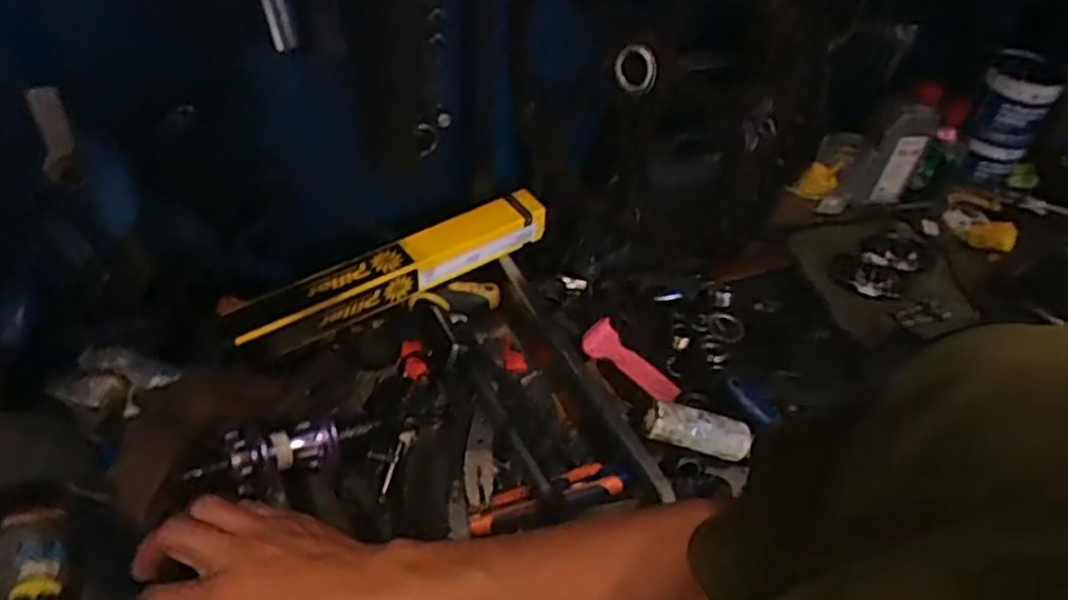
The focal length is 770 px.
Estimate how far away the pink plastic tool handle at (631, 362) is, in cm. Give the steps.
Edge pixels: (593, 324), (672, 401)
Actual span ≈ 11.9 cm
Apparent span = √((672 − 593)² + (401 − 324)²) = 110 px
Distance = focal length × actual span ÷ apparent span = 770 × 11.9 ÷ 110 = 83.3 cm
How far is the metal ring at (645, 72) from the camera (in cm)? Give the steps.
Edge pixels: (636, 43), (636, 95)
Actual span ≈ 3.1 cm
Apparent span = 95 − 43 = 52 px
Distance = focal length × actual span ÷ apparent span = 770 × 3.1 ÷ 52 = 45.9 cm
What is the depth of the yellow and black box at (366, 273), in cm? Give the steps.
Edge pixels: (231, 342), (545, 211)
Actual span ≈ 33.3 cm
Apparent span = √((545 − 231)² + (342 − 211)²) = 340 px
Distance = focal length × actual span ÷ apparent span = 770 × 33.3 ÷ 340 = 75.4 cm
